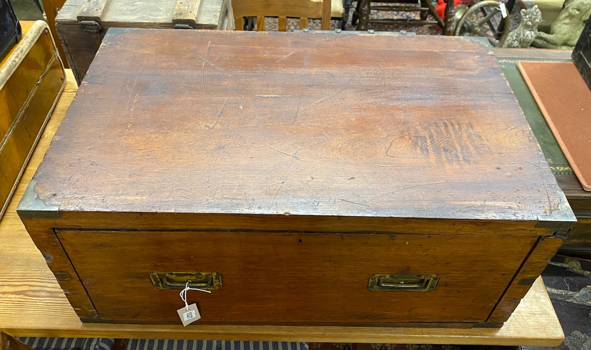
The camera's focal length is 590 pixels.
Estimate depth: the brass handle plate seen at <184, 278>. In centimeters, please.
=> 104.1
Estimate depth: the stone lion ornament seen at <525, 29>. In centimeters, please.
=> 230.7
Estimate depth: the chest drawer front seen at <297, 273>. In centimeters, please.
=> 103.4
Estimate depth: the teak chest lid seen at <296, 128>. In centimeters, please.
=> 106.3
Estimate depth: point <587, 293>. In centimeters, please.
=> 139.4
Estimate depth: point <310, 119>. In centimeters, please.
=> 108.0
